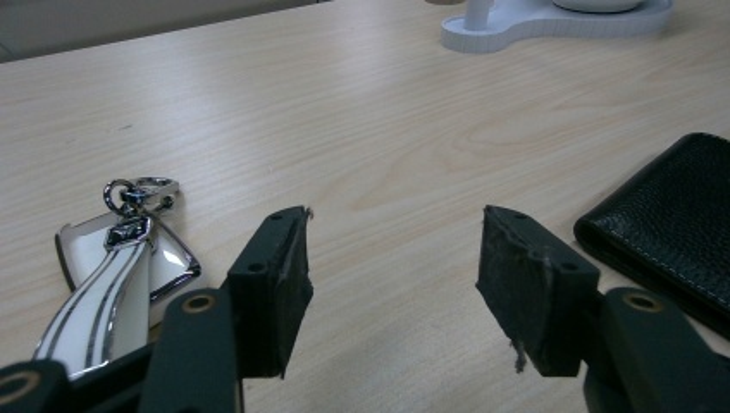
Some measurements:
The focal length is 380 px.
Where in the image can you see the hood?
I don't see the hood anywhere in the frame.

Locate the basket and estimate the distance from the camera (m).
This photo doesn't show any basket.

